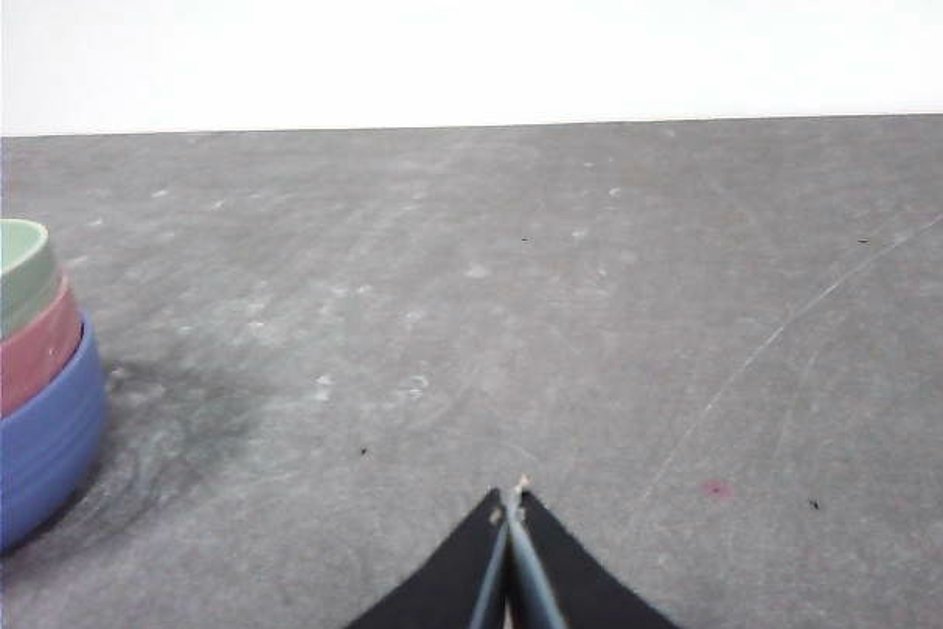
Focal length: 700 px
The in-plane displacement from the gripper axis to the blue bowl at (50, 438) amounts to 17.3 centimeters left and 4.8 centimeters down.
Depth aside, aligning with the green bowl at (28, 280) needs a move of 17.3 centimeters left and 1.1 centimeters up.
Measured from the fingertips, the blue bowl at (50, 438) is 21.8 centimeters away.
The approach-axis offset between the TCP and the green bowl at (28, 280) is 13.3 centimeters.
